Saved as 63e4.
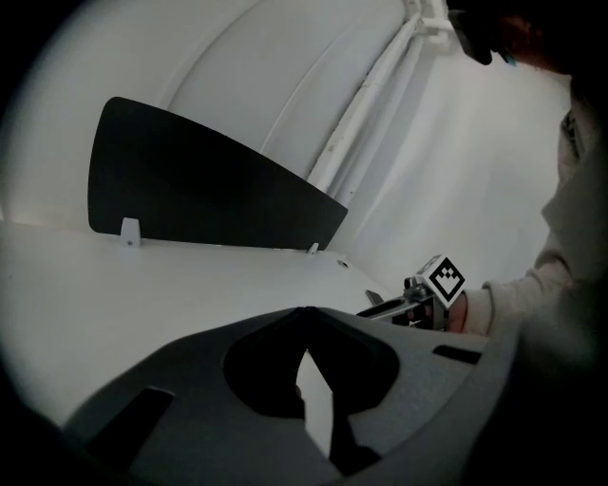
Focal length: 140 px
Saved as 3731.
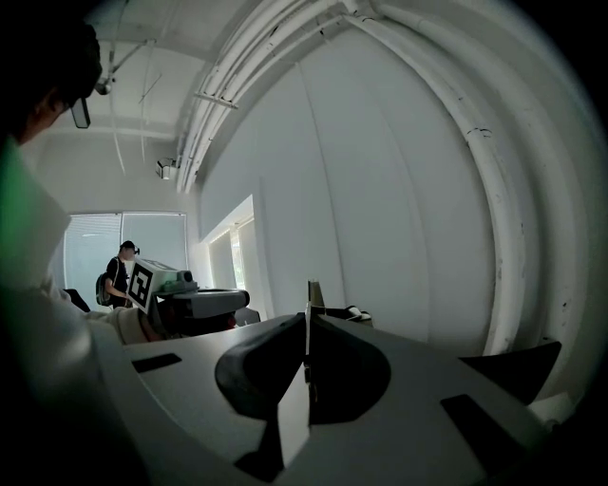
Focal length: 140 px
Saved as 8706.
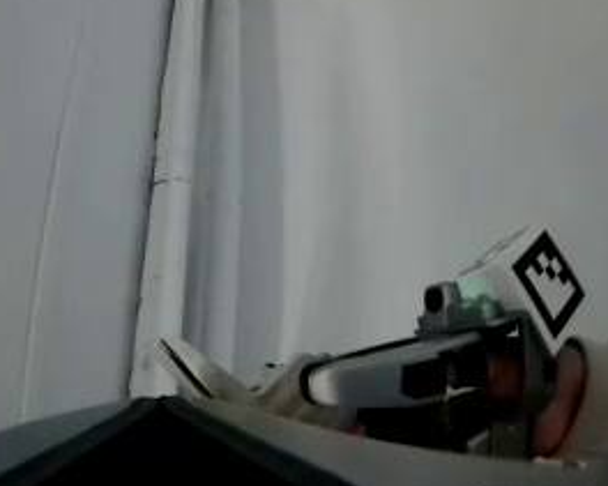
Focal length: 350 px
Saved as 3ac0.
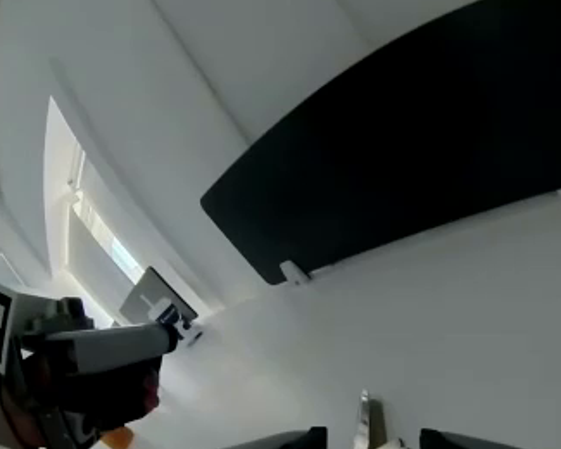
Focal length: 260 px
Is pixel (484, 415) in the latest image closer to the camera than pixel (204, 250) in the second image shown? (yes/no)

yes

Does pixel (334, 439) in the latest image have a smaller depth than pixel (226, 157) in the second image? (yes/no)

yes

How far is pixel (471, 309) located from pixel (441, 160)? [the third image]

84.5 cm

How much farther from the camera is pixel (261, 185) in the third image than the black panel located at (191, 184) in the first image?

88.5 cm

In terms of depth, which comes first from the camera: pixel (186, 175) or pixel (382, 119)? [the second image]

pixel (382, 119)

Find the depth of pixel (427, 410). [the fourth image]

13.6 cm

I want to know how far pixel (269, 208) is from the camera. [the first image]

36.6 cm

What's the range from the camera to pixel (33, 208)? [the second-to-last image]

39.9 cm

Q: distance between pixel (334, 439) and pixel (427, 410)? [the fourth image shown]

8.9 cm

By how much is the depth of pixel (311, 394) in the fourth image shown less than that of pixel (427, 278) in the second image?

10.8 cm

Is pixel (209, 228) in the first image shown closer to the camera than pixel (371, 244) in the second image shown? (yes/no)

yes

